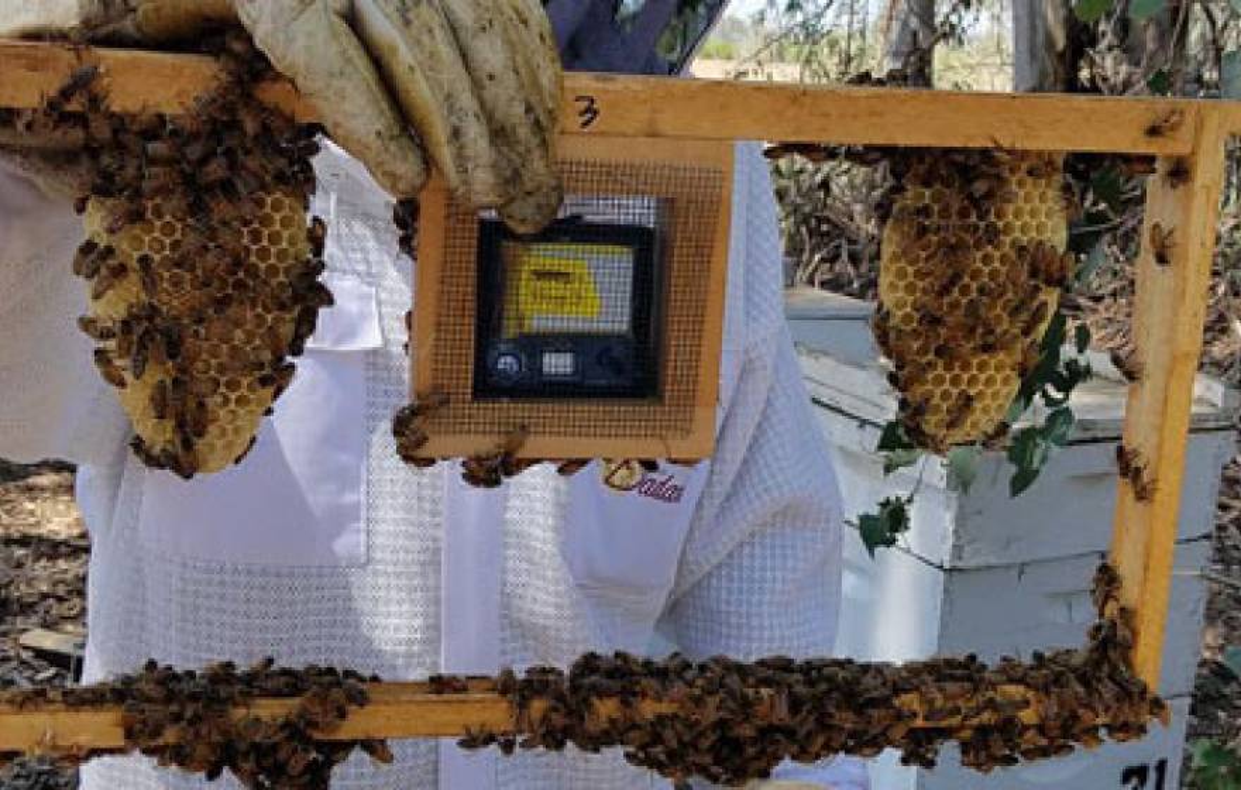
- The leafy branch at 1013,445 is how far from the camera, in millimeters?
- The depth is 1347 millimeters.
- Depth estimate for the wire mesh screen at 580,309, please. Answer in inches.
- Roughly 34.1 inches.
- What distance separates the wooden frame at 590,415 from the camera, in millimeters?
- That's 874 millimeters.
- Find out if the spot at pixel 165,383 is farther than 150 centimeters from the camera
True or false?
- False.
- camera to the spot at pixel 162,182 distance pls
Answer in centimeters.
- That's 84.8 centimeters.
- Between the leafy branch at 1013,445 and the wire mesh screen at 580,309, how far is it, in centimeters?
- Straight line: 53.2 centimeters.
